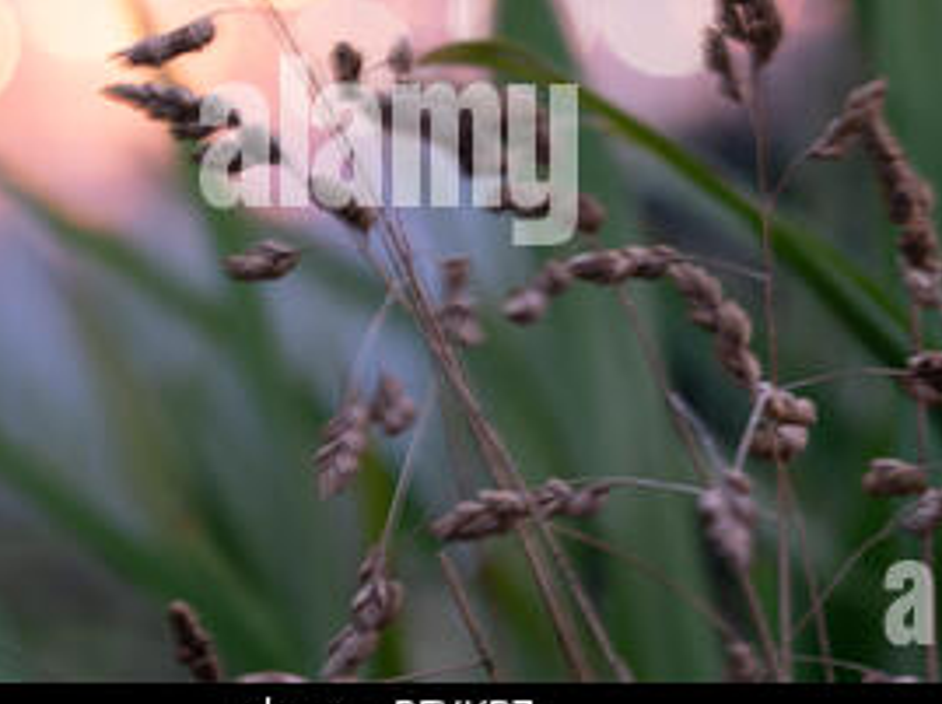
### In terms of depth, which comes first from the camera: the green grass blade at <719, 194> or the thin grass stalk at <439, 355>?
the thin grass stalk

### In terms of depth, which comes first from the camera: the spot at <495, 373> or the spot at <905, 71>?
the spot at <905, 71>

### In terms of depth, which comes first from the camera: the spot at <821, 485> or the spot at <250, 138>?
the spot at <250, 138>

